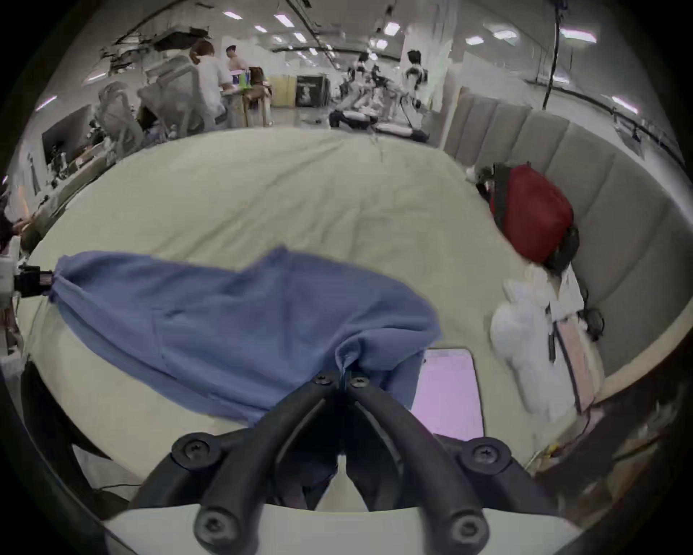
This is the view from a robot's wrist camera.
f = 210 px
- pixel (183, 342) distance to camera: 12.8 cm.
- greater camera distance (pixel (492, 291), pixel (469, 209)): Pixel (469, 209).
- pixel (497, 367) camera range: 16.5 cm.
- point-to-point distance pixel (174, 257)–pixel (241, 406): 21.1 cm.
- pixel (233, 362) z-depth: 12.9 cm.
- depth of pixel (174, 257): 20.6 cm.
- pixel (241, 406) distance from lens: 11.6 cm.
- estimated 3D distance, pixel (492, 291) to pixel (233, 362): 31.1 cm.
